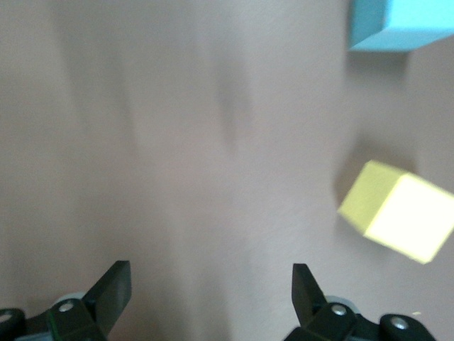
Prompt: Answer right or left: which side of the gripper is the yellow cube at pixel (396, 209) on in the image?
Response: Right

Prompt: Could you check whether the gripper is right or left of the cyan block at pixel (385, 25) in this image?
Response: Left

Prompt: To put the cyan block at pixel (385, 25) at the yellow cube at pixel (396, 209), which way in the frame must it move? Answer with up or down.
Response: Down

